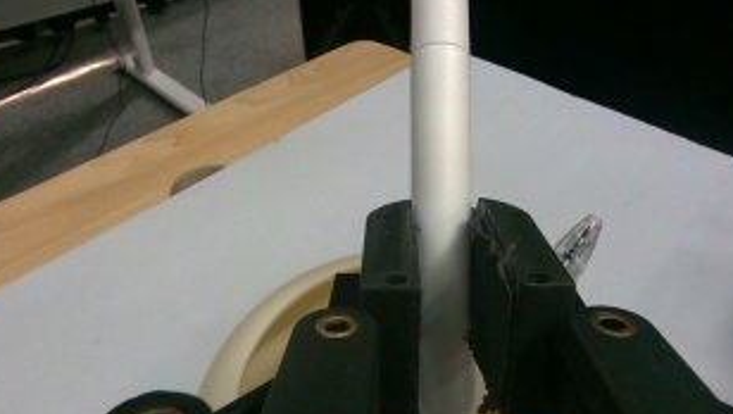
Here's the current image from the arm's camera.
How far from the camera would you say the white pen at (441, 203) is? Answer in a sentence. Looking through the camera, the white pen at (441, 203) is about 89 mm away.
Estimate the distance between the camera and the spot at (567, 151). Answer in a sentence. The spot at (567, 151) lies at roughly 353 mm from the camera.
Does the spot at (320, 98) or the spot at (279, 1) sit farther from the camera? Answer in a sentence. As for the spot at (320, 98) and the spot at (279, 1), the farther away is the spot at (279, 1).
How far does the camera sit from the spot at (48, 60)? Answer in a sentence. From where the picture was taken, the spot at (48, 60) is about 1761 mm away.
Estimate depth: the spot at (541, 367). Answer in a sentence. The distance between the camera and the spot at (541, 367) comes out to 72 mm.
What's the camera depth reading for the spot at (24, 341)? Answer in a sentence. Seen from the camera, the spot at (24, 341) lies at a depth of 238 mm.
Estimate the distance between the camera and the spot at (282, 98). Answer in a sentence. The spot at (282, 98) appears at a camera distance of 440 mm.
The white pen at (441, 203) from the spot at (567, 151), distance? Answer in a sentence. The vector from the white pen at (441, 203) to the spot at (567, 151) has a length of 295 mm.
